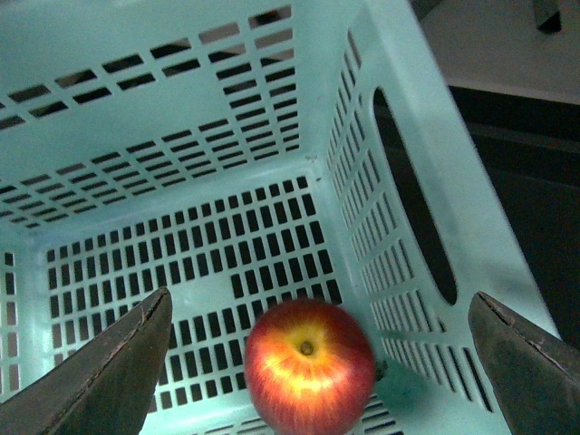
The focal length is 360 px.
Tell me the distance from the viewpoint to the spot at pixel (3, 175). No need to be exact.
9 in.
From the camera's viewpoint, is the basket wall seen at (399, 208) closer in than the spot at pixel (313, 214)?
Yes.
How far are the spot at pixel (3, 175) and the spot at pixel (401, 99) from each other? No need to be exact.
10 in.
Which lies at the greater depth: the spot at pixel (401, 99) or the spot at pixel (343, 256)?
The spot at pixel (343, 256).
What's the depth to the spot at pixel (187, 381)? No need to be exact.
12 in.
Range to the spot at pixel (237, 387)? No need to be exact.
12 in.
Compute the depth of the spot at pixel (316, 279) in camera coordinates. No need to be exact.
12 in.
